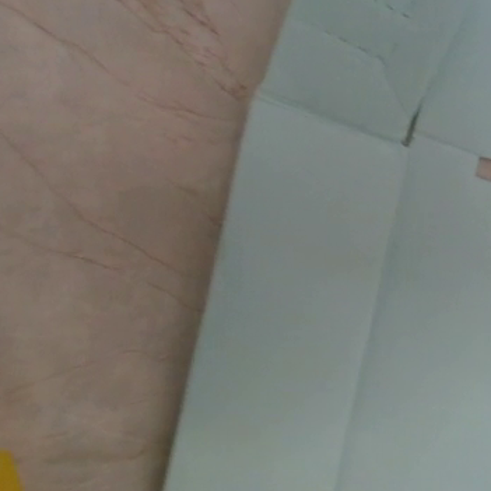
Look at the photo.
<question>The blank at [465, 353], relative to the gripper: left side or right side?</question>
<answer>right</answer>
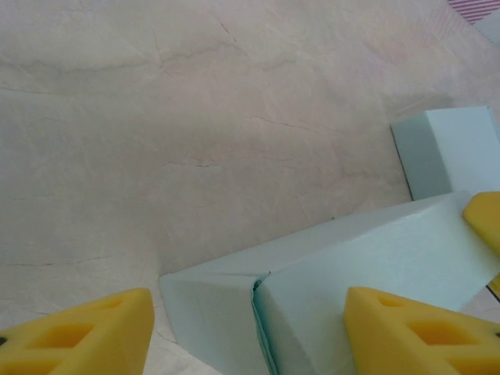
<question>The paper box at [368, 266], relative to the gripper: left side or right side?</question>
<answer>right</answer>
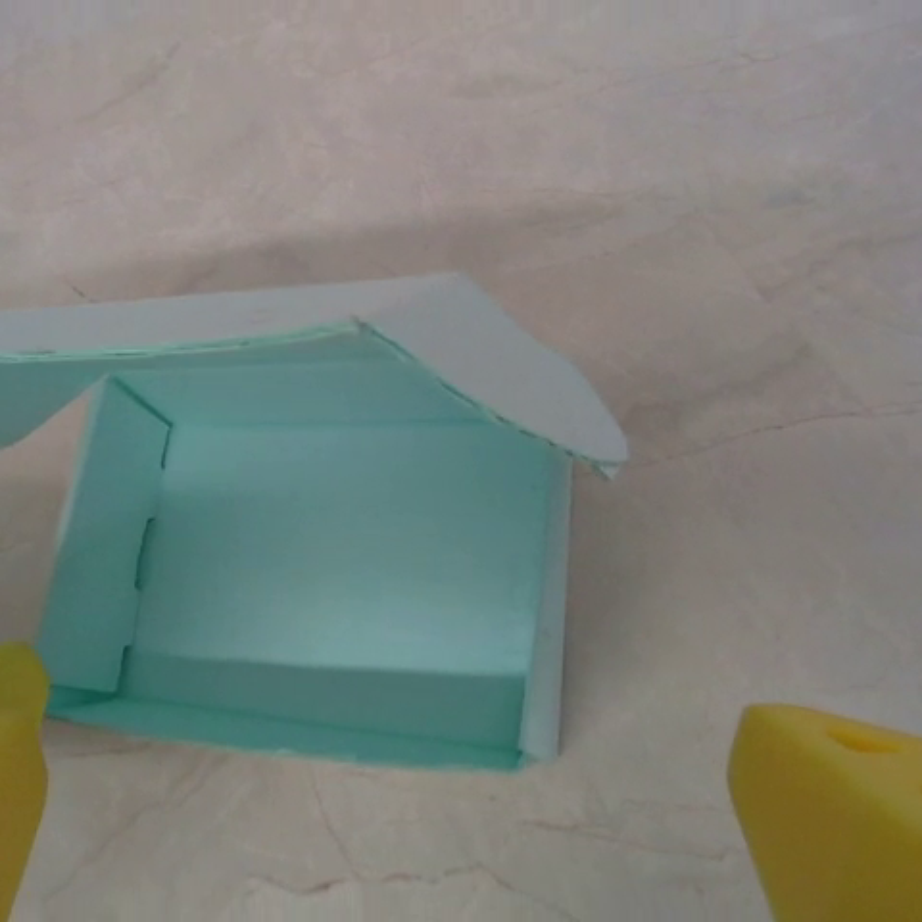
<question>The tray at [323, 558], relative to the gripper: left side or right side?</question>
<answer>left</answer>
